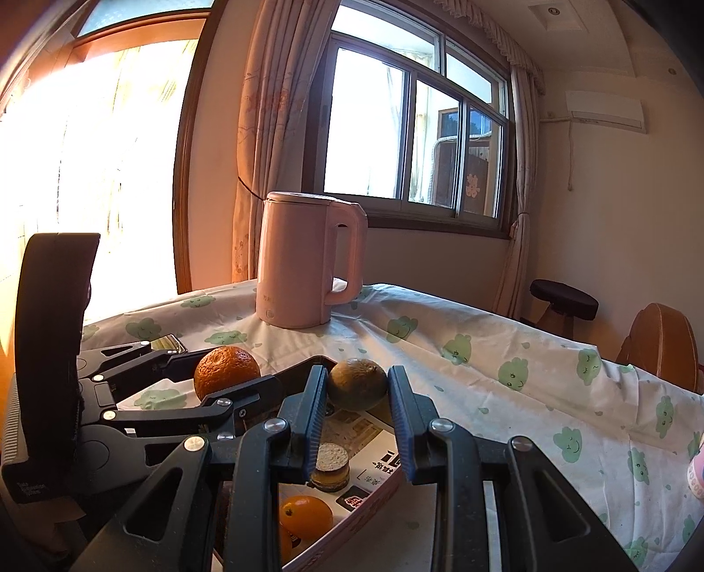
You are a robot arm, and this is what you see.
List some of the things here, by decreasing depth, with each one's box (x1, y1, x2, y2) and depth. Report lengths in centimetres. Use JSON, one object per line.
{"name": "beige curtain", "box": [492, 66, 539, 319], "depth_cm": 205.3}
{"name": "black round stool", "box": [530, 279, 598, 340], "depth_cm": 144.8}
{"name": "pink electric kettle", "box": [256, 192, 367, 329], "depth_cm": 39.6}
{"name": "cardboard box", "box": [279, 415, 403, 572], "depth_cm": 19.5}
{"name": "orange fruit", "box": [194, 346, 261, 400], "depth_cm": 14.3}
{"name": "orange fruit", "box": [279, 495, 333, 541], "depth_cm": 12.5}

